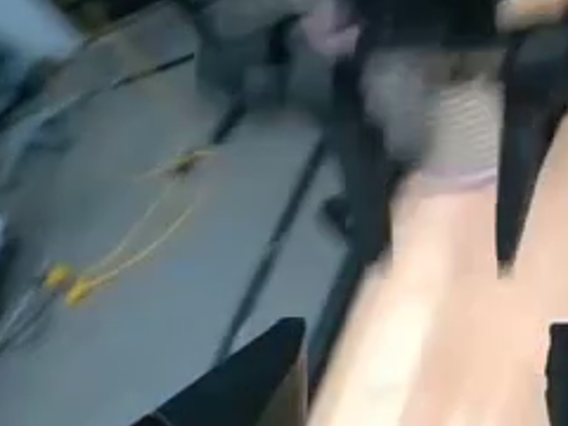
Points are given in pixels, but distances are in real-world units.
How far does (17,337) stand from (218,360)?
128.7 centimetres

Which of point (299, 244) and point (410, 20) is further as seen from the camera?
point (299, 244)

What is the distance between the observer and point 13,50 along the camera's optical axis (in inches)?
182.98

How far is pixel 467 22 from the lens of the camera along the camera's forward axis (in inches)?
10.89

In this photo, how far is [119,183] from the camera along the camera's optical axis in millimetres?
3588

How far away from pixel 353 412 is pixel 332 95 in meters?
0.425

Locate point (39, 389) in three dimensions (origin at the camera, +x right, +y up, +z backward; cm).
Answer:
(-87.4, -63.6, -283.6)

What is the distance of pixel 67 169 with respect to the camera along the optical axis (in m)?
4.114

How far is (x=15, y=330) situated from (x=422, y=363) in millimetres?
2931

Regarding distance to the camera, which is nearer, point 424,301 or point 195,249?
point 424,301

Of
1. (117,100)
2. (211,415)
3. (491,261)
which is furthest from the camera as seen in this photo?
(117,100)

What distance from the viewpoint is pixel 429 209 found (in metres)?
0.767

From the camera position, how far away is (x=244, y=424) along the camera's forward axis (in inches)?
2.86

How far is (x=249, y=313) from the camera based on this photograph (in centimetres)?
233.2

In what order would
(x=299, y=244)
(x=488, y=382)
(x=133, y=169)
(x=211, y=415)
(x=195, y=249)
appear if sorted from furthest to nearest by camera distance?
1. (x=133, y=169)
2. (x=195, y=249)
3. (x=299, y=244)
4. (x=488, y=382)
5. (x=211, y=415)

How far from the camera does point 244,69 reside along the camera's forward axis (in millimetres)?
305

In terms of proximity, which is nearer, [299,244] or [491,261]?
[491,261]

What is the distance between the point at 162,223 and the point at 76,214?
2.516ft

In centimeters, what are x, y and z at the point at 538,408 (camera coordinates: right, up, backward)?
(18.7, -14.3, -54.4)

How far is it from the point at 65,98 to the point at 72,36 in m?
0.445

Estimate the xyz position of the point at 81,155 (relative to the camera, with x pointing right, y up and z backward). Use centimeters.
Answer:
(-104.8, 30.3, -412.8)

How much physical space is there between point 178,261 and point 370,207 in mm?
2543

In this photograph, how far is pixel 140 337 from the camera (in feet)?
8.664
